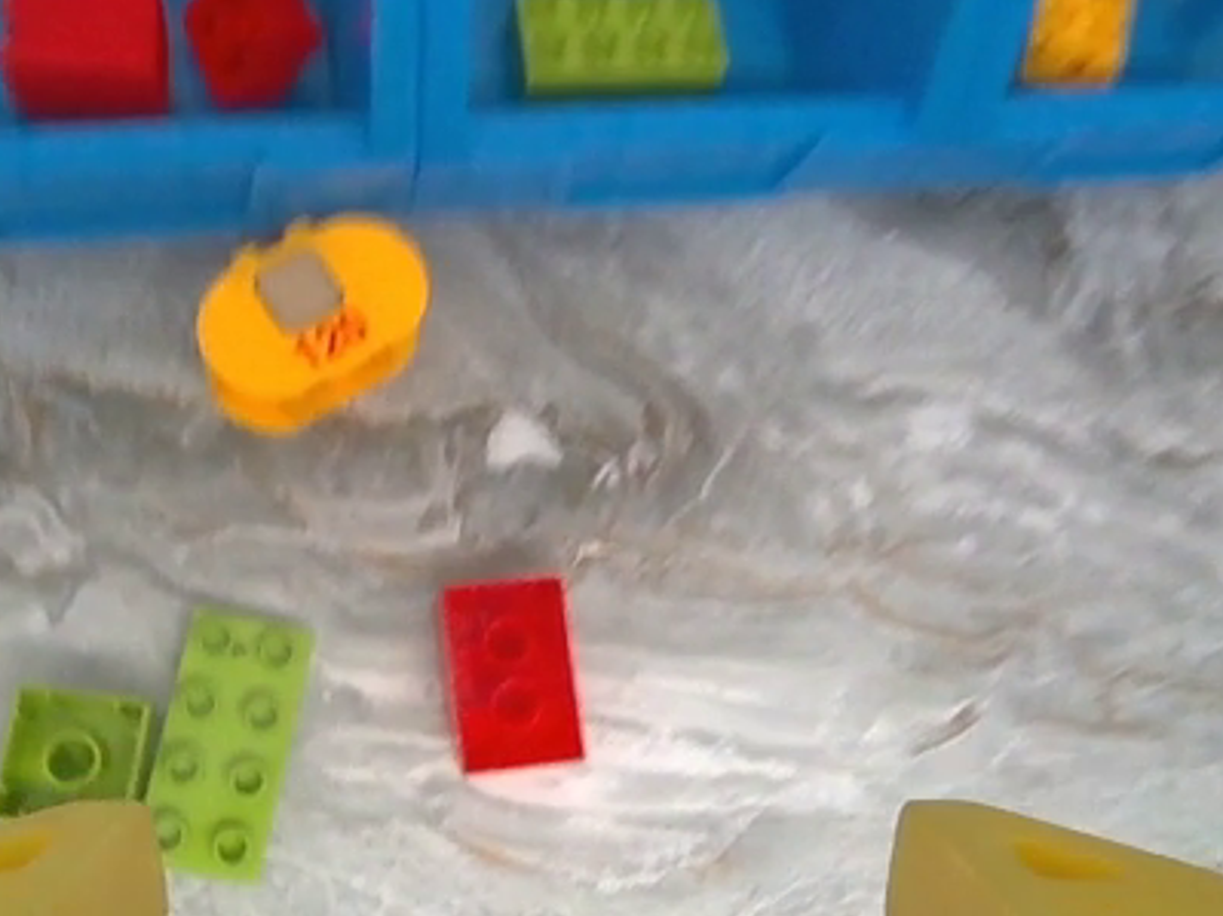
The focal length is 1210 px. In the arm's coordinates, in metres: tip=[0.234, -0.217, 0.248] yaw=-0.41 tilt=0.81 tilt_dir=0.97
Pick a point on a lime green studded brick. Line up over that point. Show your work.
Lime green studded brick: at (626, 32)
Spot straight below the gripper: (343, 853)
Offset right in the image ≈ 0.073 m
Offset up in the image ≈ 0.239 m
Image right, in the arm's axes = (cos(yaw), sin(yaw)) = (cos(-0.41), sin(-0.41)) = (0.917, -0.399)
Image up, in the arm's axes = (-sin(yaw), cos(yaw)) = (0.399, 0.917)
Move = offset right · image right + offset up · image up = 0.073 · (0.917, -0.399) + 0.239 · (0.399, 0.917) = (0.162, 0.190) m
New position = tip + move = (0.234, -0.217) + (0.162, 0.190) = (0.396, -0.027) m
Distance to move = √(0.162² + 0.190²) = 0.250 m
Lined up already (within 0.02 m)? 0.250 ≥ 0.02, so no
